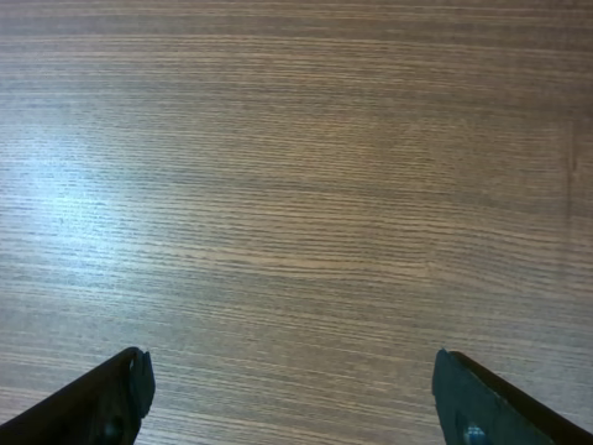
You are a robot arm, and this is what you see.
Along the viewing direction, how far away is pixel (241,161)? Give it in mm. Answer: 247 mm
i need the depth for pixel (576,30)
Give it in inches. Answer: 9.5 in
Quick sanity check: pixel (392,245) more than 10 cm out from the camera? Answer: yep
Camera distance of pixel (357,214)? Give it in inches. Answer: 9.3 in
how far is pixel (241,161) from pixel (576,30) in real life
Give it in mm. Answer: 219 mm
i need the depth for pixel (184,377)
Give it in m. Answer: 0.232 m
